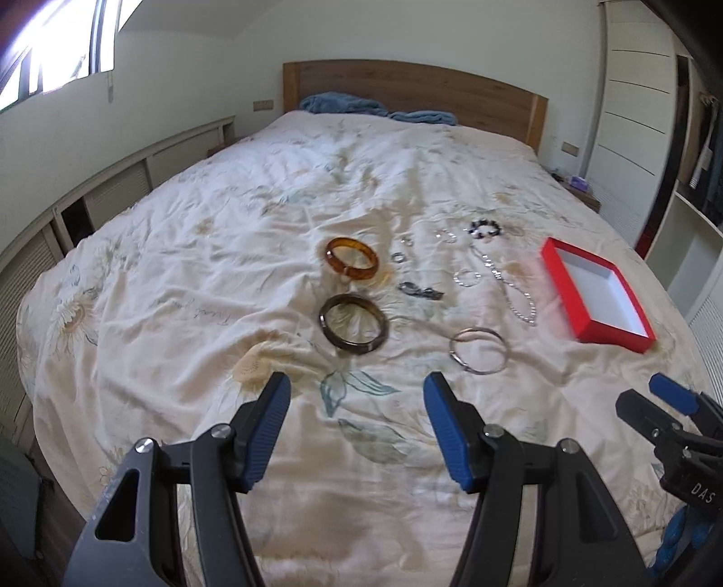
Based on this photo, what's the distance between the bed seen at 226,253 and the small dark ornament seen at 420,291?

~28.4 centimetres

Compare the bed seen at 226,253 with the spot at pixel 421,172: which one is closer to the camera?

The bed seen at 226,253

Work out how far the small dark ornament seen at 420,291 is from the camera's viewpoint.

~35.5 centimetres

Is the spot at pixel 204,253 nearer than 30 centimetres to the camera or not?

No

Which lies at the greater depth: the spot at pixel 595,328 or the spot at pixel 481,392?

The spot at pixel 595,328

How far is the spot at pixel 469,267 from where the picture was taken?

~40.3 centimetres

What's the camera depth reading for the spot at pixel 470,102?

~138.9 centimetres

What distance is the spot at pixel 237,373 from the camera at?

~20.9 centimetres

